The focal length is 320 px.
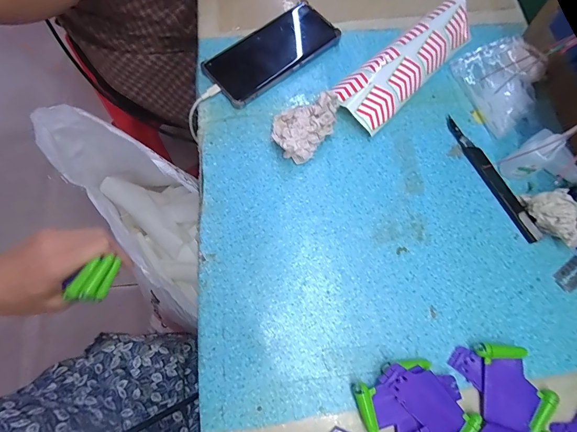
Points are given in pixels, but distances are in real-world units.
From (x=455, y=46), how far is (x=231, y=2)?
0.302m

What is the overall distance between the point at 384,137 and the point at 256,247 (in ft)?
0.644

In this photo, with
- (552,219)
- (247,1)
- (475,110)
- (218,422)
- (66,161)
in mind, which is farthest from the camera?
(66,161)

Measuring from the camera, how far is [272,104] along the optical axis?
1.287 feet

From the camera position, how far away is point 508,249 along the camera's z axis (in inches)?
13.34

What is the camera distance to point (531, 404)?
0.937 ft

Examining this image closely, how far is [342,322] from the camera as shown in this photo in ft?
1.029

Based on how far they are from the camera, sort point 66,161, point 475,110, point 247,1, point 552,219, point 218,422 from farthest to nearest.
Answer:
point 66,161 → point 247,1 → point 475,110 → point 552,219 → point 218,422

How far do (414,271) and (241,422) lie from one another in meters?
0.217

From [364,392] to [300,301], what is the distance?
95 millimetres

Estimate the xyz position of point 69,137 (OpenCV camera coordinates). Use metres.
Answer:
(-0.344, -0.123, 0.509)

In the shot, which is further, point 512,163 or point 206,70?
point 206,70

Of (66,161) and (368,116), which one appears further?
(66,161)

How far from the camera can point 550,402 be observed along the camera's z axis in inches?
11.19

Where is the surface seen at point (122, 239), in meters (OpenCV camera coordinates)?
(-0.237, 0.033, 0.463)

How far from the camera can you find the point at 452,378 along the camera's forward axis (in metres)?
0.293

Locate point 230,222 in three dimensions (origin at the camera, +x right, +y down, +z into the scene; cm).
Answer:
(-6.2, 0.6, 34.4)

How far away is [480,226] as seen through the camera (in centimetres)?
34.6

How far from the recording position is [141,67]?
1.688ft

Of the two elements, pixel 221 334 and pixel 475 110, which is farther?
pixel 475 110

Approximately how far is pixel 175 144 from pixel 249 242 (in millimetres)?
672

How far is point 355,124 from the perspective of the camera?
14.96 inches

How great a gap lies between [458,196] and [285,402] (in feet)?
0.909
